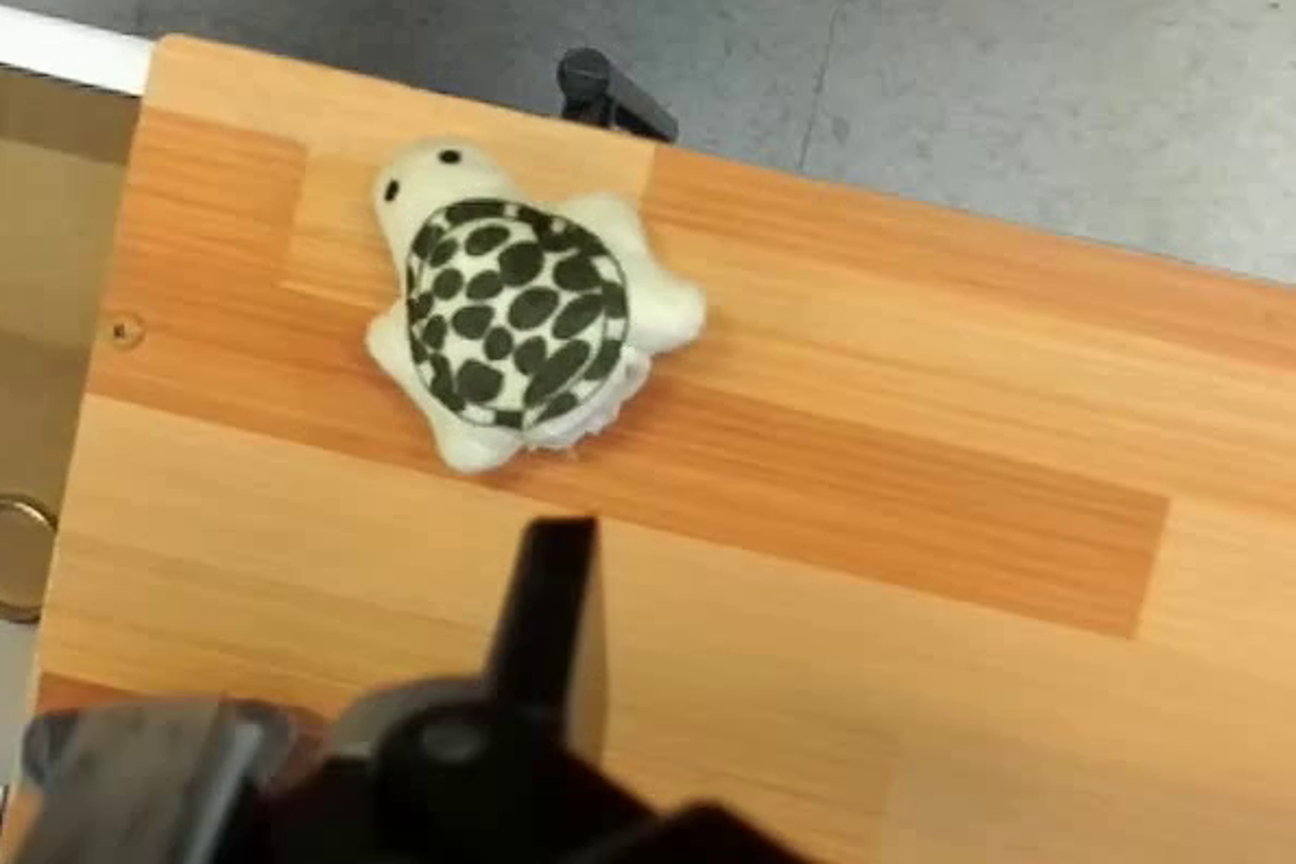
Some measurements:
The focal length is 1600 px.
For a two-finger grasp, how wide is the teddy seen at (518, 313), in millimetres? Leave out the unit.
61
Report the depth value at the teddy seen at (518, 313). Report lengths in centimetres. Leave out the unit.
32.0
